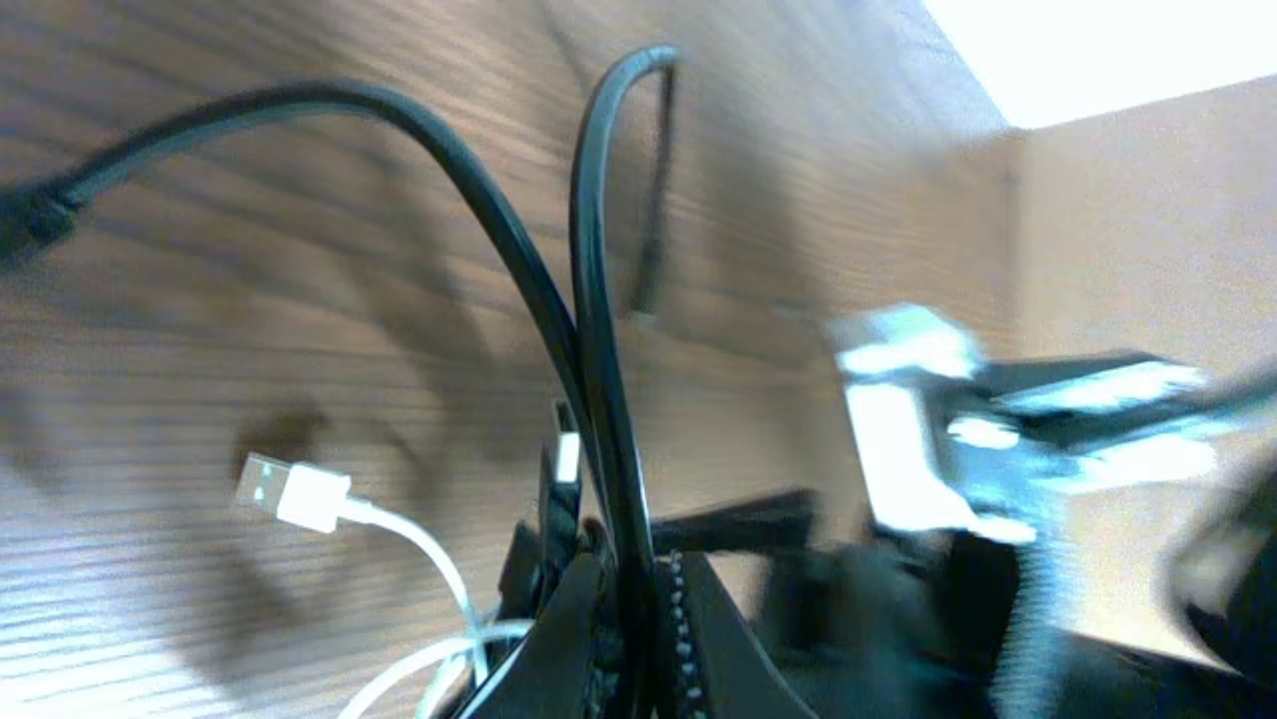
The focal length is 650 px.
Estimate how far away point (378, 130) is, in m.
0.200
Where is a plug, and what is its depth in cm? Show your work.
Location: (300, 490)
Edges: (242, 477), (346, 506)
Apparent span = sqrt((346 - 242)**2 + (506 - 477)**2) = 108 px
True span ~ 2.8 cm
Distance from the camera = focal length * true span / apparent span = 650 * 2.8 / 108 = 16.9 cm
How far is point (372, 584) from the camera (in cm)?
19.8
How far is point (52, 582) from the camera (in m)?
0.144
